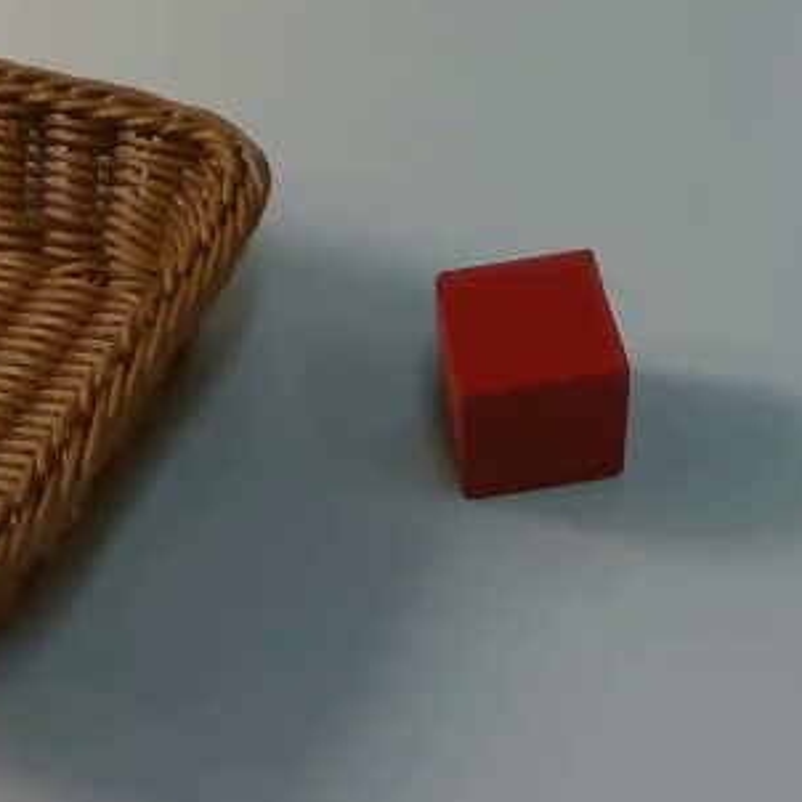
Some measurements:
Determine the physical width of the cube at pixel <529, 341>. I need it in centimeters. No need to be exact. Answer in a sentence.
The width of the cube at pixel <529, 341> is 5 cm.
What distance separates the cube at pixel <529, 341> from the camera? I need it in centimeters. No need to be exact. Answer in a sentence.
In this image, the depth of the cube at pixel <529, 341> is roughly 47 cm.
